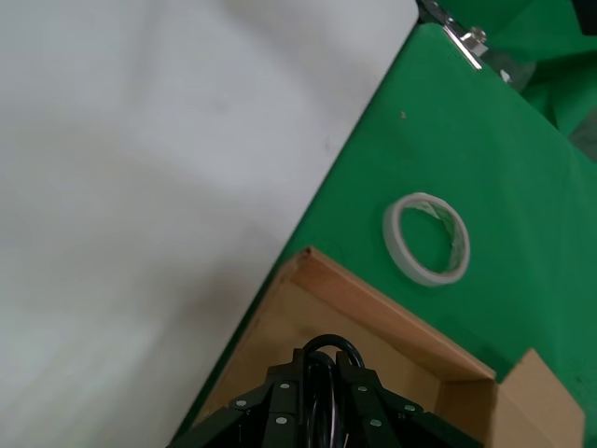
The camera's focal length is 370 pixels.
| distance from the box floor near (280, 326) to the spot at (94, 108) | 205 mm |
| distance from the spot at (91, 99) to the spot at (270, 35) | 182 mm |
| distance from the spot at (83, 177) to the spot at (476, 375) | 315 mm |
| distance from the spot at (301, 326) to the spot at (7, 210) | 203 mm |
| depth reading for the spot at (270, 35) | 357 mm |
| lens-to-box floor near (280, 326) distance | 265 mm |
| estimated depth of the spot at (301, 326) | 273 mm |
